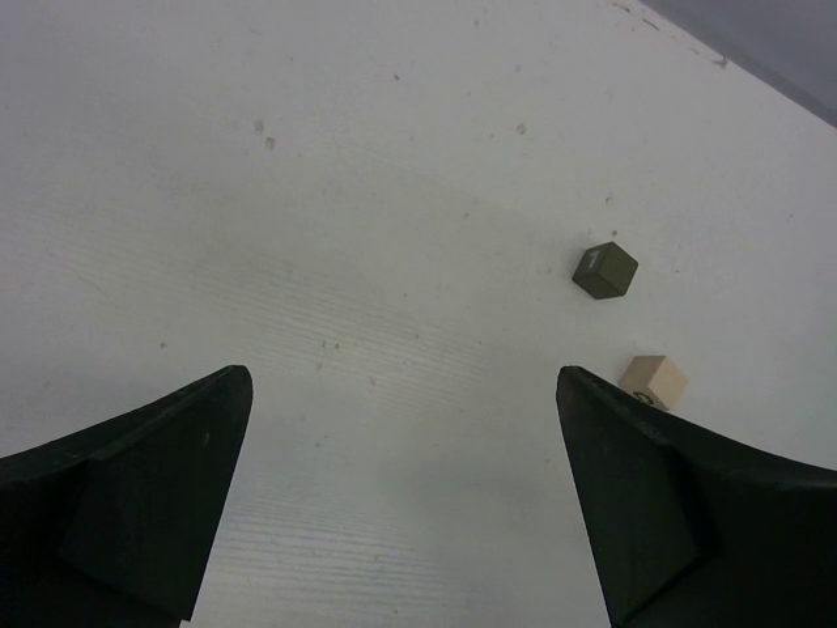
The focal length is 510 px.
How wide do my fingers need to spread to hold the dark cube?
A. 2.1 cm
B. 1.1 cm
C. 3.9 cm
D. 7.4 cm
C

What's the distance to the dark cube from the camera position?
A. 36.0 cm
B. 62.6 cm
A

